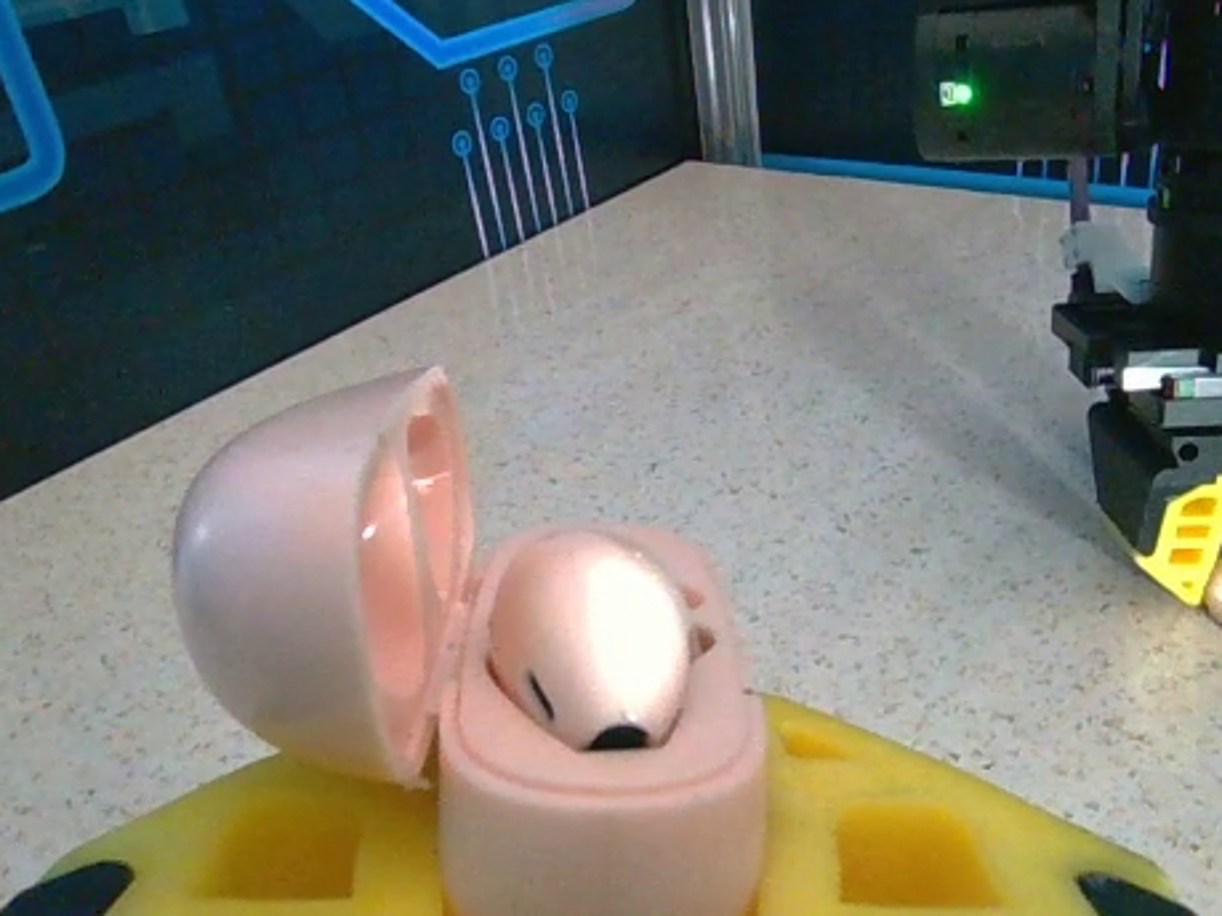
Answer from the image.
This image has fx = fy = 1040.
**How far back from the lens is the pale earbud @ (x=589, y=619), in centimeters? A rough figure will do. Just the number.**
6

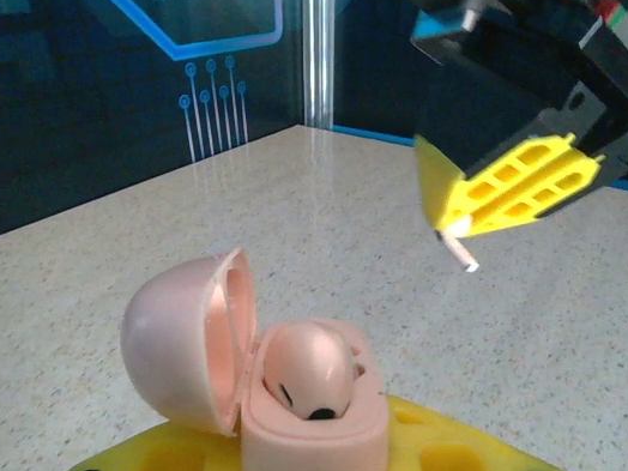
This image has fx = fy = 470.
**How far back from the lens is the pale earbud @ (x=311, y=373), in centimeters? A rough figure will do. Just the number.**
6

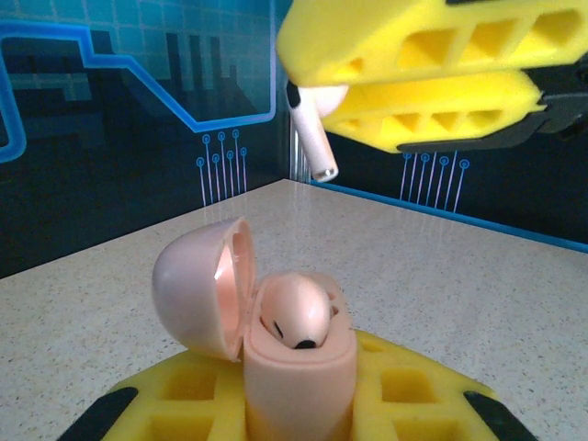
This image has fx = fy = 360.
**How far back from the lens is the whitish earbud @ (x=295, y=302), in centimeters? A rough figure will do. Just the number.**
6

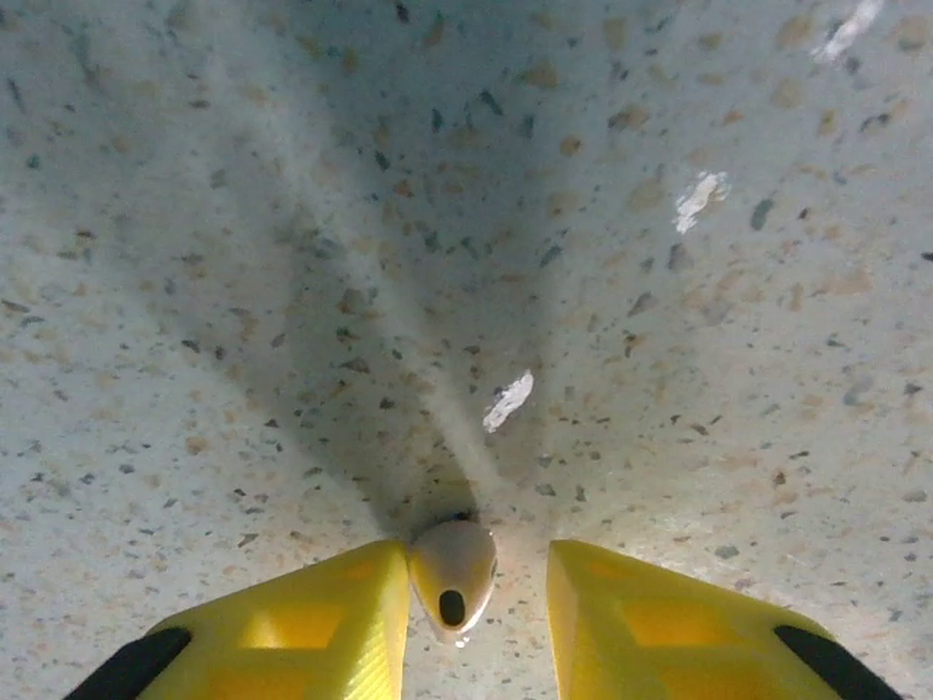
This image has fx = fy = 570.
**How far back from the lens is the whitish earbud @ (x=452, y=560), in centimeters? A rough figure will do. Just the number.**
8

